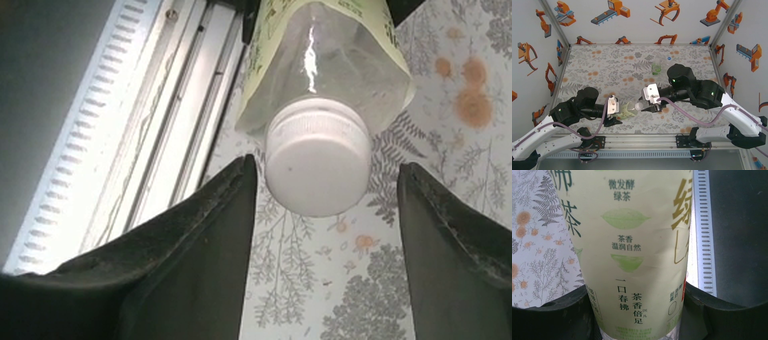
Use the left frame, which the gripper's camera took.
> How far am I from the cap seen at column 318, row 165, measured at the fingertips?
0.8 cm
